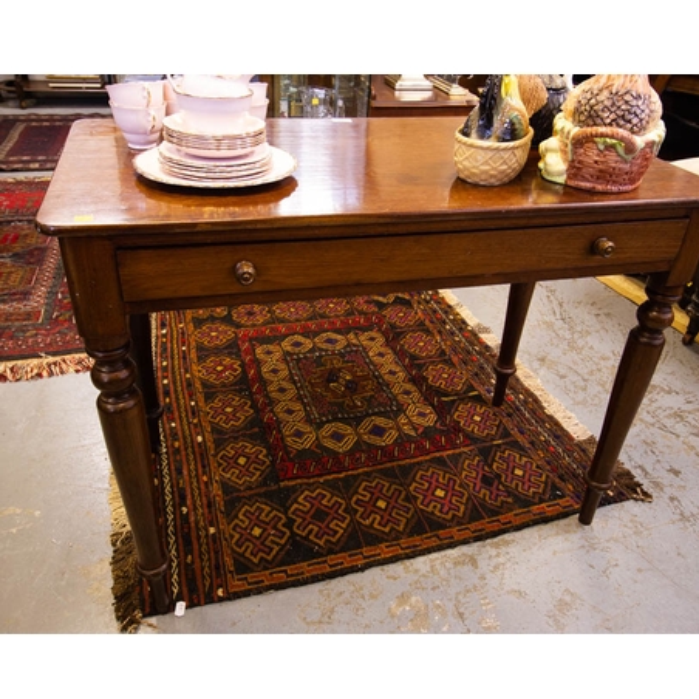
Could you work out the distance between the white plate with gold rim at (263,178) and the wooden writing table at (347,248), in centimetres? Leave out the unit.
18.7

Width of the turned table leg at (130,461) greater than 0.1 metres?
no

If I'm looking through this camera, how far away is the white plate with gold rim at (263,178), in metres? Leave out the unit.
1.573

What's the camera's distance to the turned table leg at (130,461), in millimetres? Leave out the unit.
1628

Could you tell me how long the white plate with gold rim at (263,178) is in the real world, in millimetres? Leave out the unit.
279

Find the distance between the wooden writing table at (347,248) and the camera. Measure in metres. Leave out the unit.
1.564

